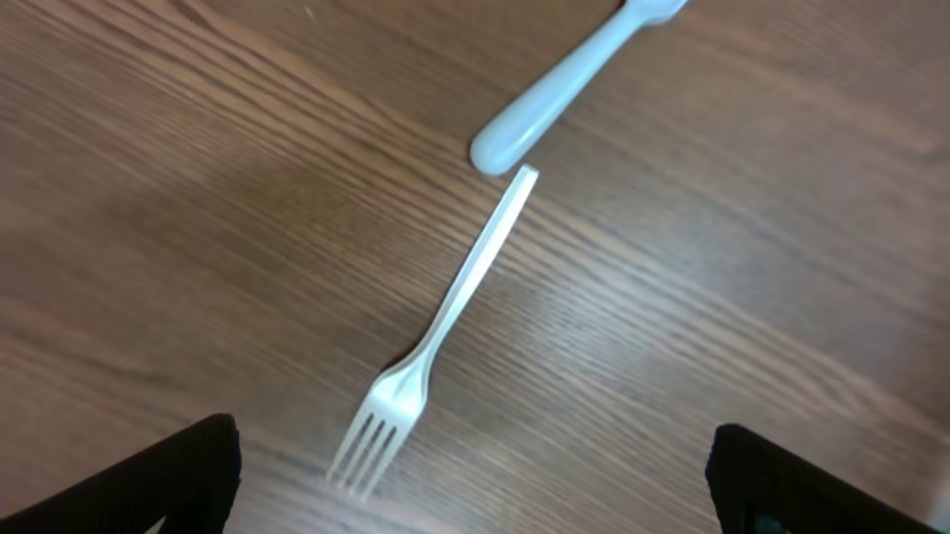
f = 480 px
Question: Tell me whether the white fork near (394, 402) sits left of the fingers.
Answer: Yes

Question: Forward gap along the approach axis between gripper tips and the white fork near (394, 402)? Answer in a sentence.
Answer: To be level with the white fork near (394, 402), the gripper must still advance 10.6 centimetres.

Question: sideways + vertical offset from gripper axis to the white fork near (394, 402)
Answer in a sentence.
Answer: To line the gripper up with the white fork near (394, 402) in its own frame, it should move 3.9 centimetres left and 8.5 centimetres down.

